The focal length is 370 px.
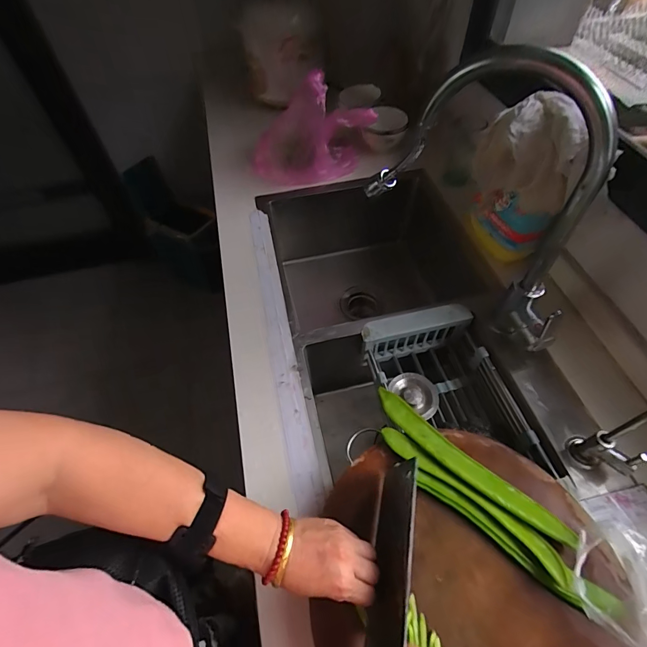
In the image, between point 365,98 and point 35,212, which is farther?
point 35,212

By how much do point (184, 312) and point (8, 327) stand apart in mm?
662

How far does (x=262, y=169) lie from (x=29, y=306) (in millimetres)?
1294

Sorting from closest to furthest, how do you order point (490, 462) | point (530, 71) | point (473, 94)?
point (530, 71) < point (490, 462) < point (473, 94)

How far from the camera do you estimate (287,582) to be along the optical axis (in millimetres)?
347

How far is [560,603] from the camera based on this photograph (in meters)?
0.390

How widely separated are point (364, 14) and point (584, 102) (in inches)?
33.19

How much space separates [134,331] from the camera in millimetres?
1619

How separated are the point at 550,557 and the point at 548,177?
1.584 feet

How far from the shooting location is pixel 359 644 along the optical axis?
0.374 m

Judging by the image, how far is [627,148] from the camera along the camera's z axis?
48.8 centimetres

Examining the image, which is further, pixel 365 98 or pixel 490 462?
pixel 365 98

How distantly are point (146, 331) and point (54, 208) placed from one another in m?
0.613

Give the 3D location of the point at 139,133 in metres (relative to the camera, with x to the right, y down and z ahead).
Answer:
(-0.590, -0.609, 1.197)

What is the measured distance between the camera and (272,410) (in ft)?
1.871

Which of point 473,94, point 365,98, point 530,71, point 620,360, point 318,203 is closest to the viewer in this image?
point 530,71

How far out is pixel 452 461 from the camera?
45.5 cm

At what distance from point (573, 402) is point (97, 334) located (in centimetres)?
168.9

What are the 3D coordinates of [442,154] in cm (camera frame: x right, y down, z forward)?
(27.4, -38.9, 85.8)

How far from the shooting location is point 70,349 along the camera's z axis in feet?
5.080

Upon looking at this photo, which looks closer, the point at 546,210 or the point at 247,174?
the point at 546,210

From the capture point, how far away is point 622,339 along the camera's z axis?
1.905 feet

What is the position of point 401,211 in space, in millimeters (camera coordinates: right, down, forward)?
(192, -277, 926)
